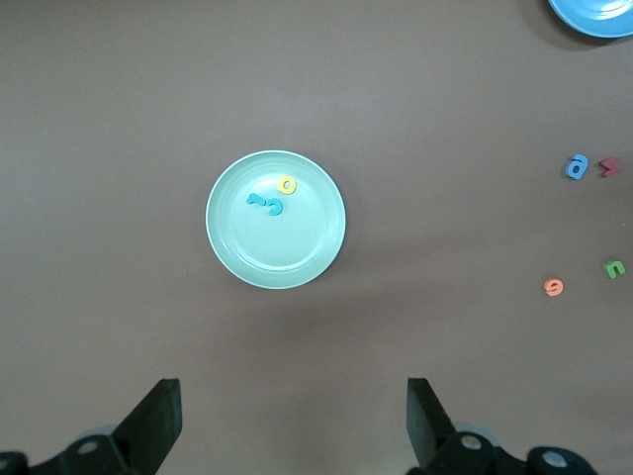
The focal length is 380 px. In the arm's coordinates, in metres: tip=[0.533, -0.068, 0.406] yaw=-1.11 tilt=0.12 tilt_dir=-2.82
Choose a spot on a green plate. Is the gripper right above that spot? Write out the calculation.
Green plate: at (298, 252)
Where the gripper would land: (316, 228)
Offset right in the picture ≈ -0.028 m
Offset up in the picture ≈ -0.035 m
Picture right, in the arm's axes = (cos(yaw), sin(yaw)) = (cos(-1.11), sin(-1.11)) = (0.445, -0.896)
Picture up, in the arm's axes = (-sin(yaw), cos(yaw)) = (0.896, 0.445)
Move = offset right × picture right + offset up × picture up = -0.028 × (0.445, -0.896) + (-0.035) × (0.896, 0.445) = (-0.044, 0.010) m
Goal = tip + move = (0.533, -0.068) + (-0.044, 0.010) = (0.489, -0.058) m
Distance to move = √((-0.044)² + 0.010²) = 0.045 m
Lined up (within 0.02 m)? 0.045 ≥ 0.02, so no
